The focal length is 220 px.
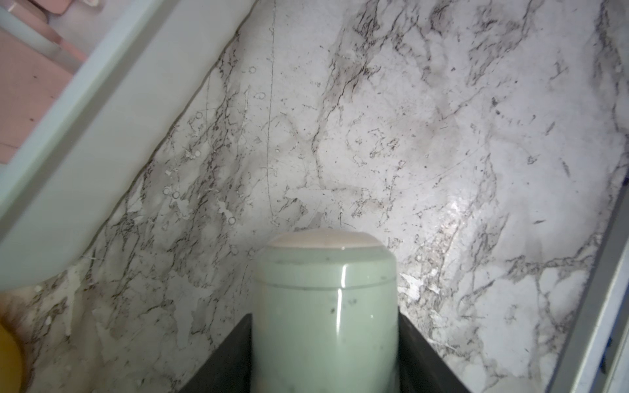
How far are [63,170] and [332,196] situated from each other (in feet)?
0.476

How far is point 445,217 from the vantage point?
14.8 cm

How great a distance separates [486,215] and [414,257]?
0.055 meters

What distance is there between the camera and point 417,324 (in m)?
0.141

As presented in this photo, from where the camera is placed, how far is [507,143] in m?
0.152

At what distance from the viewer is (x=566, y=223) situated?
5.68 inches

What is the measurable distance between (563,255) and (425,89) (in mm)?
137

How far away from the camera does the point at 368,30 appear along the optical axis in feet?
0.548

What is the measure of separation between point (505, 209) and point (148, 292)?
0.248 m

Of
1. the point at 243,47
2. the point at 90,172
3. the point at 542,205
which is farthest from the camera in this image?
the point at 243,47

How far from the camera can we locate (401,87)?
160mm

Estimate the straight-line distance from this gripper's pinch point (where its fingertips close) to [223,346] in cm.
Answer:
4.0

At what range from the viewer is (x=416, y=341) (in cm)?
7.7

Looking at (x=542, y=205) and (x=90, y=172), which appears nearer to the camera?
(x=90, y=172)

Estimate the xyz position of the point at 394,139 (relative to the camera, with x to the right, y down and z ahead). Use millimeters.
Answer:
(52, -40, 156)

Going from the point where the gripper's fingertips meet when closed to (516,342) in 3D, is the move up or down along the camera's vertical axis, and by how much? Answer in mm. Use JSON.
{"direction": "down", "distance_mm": 33}

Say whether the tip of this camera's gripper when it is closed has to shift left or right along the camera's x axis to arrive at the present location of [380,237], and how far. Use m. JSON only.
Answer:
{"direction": "right", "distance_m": 0.040}

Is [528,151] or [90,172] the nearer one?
[90,172]

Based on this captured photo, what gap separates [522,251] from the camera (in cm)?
14.3

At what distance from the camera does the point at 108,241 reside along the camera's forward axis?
0.157 m

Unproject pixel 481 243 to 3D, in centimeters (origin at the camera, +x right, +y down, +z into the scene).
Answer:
(10.5, 2.6, 14.5)

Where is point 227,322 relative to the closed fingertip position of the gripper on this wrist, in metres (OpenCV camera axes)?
(-0.063, 0.026, 0.051)

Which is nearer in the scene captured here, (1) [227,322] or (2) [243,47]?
(1) [227,322]

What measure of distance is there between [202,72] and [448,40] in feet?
0.597

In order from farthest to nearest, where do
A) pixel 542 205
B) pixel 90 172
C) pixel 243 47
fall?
pixel 243 47 > pixel 542 205 > pixel 90 172

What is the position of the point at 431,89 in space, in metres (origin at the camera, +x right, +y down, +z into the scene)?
(0.080, -0.075, 0.159)

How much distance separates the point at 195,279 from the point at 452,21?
0.842 feet
